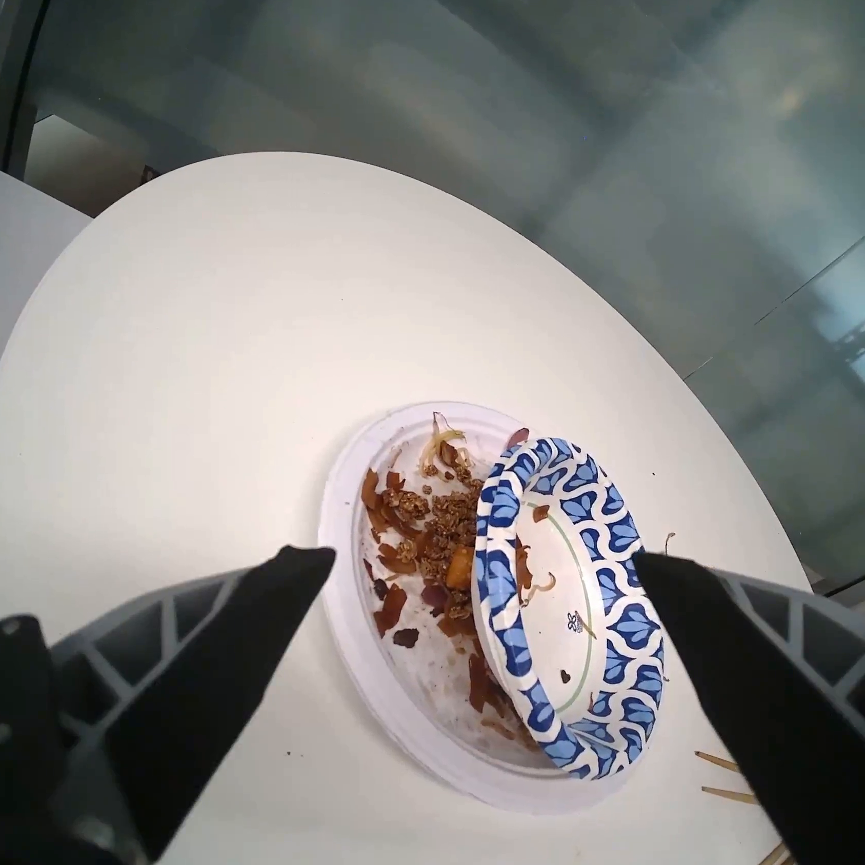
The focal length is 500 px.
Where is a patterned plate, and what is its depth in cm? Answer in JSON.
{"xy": [564, 598], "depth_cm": 31.9}
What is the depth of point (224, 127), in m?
0.77
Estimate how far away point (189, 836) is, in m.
0.15
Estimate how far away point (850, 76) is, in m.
0.64
